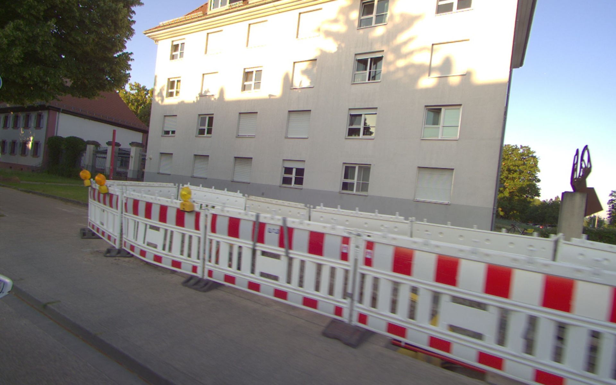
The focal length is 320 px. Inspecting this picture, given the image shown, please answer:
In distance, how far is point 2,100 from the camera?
10325 mm

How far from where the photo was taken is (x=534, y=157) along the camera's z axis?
64370 mm

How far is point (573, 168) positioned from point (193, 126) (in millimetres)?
21634

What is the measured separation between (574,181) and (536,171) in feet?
176

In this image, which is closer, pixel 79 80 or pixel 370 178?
pixel 79 80

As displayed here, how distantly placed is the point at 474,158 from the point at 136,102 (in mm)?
58526

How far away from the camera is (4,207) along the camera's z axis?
9.35m

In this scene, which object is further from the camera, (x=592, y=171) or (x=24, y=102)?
(x=592, y=171)

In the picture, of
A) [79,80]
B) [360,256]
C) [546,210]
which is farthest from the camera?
[546,210]

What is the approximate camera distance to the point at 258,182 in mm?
18860

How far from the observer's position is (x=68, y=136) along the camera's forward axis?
3457cm

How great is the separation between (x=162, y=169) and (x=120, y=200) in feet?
65.1

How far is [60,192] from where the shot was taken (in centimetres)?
1501

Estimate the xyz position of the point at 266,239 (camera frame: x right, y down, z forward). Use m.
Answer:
(-0.52, 0.44, 3.81)

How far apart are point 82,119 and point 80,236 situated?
36831mm

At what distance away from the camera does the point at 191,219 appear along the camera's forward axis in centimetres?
438

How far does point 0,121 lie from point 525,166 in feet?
270

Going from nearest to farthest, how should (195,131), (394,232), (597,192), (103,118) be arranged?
(394,232) < (597,192) < (195,131) < (103,118)

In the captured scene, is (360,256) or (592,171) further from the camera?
(592,171)

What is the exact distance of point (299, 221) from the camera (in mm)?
7170

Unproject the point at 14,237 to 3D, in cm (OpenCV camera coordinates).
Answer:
(-558, 66, 600)

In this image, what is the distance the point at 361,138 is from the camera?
15737mm

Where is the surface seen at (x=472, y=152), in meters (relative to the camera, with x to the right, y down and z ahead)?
(6.83, -1.98, 13.30)
